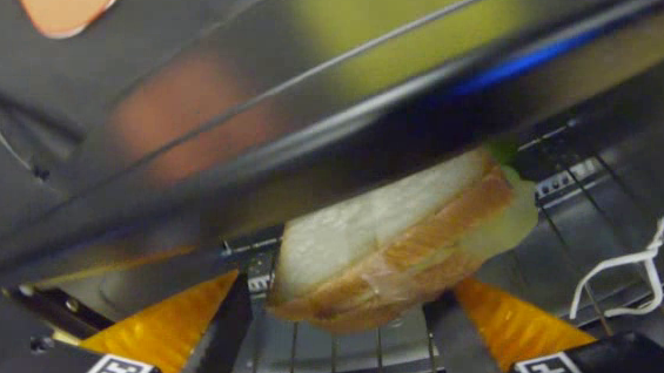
Please report the distance between the lens and the spot at 579,337. Give it in metres. Tell me briefly. Maybe 0.081 meters.
Along the viewing direction, how far away is the spot at 71,126 (metres)? Tell me briefly. 0.604 meters, roughly.
How far does the camera sit from the spot at 147,68 (metres)? Tell me briefly. It's 0.556 meters away.
the depth at the spot at 62,135 (metres)? Tell me briefly. Roughly 0.614 meters from the viewpoint.
i need the depth for the spot at 199,16
Give it in metres. Tell me briefly. I'd say 0.510 meters.
